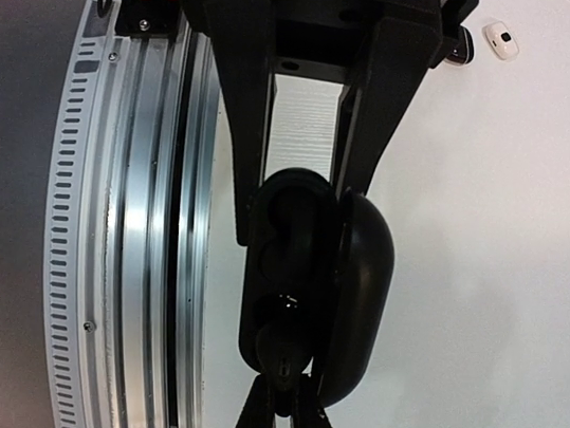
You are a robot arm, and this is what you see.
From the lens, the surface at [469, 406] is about 36.9 centimeters away.
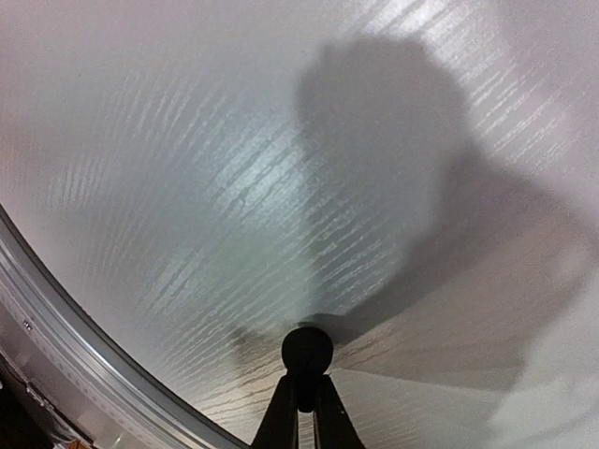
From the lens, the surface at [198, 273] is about 10.2 centimeters away.
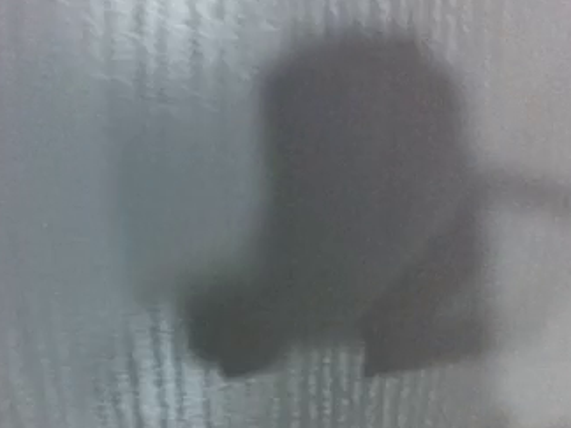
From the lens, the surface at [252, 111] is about 11.1 centimeters away.
